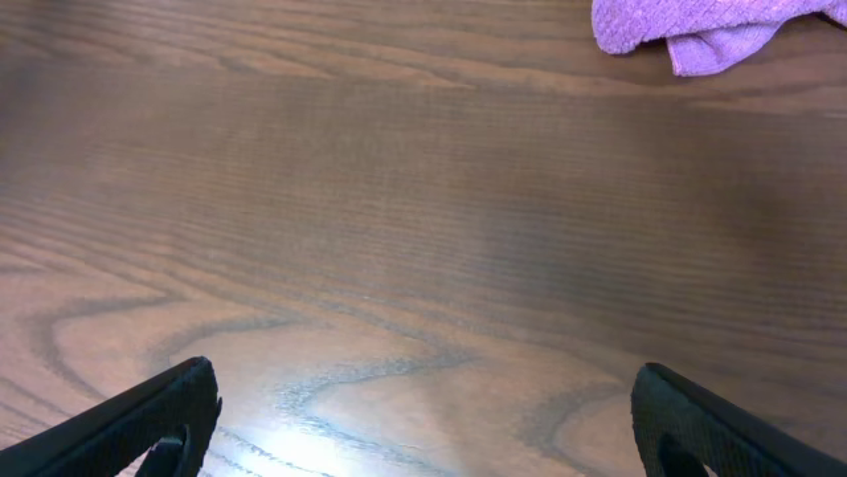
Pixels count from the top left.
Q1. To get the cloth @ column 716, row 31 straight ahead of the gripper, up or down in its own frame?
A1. Up

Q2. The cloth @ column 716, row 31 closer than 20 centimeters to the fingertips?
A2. No

